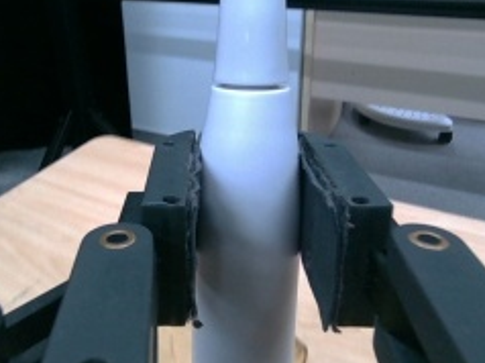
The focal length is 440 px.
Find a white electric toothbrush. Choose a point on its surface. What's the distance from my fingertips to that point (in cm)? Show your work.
Where the fingertips would meet: pixel (242, 166), depth ≈ 11.2 cm
White electric toothbrush: pixel (247, 221), depth ≈ 9.3 cm
Forward = object depth - fingertip depth = 9.3 - 11.2 = -1.9 cm
Right of the fingertips ≈ 0.0 cm
Down from the fingertips ≈ 1.0 cm
Total distance = sqrt(forward^2 + right^2 + down^2) = sqrt((-1.9)^2 + 0.0^2 + 1.0^2) = 2.1 cm
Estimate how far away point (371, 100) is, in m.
1.41
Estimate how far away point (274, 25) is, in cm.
9.1
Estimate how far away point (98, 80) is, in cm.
152.0
